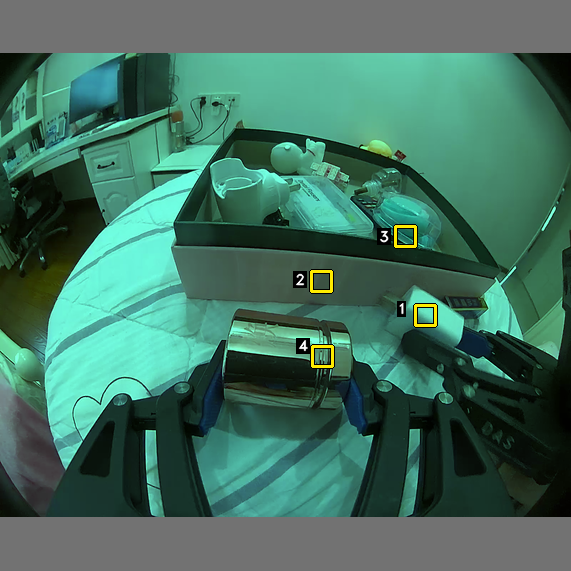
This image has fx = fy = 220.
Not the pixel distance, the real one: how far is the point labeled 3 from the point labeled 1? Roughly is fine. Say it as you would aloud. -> three inches
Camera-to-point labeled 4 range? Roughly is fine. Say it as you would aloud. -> three inches
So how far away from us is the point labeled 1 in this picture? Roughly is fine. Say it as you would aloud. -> five inches
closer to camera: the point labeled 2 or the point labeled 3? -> the point labeled 2
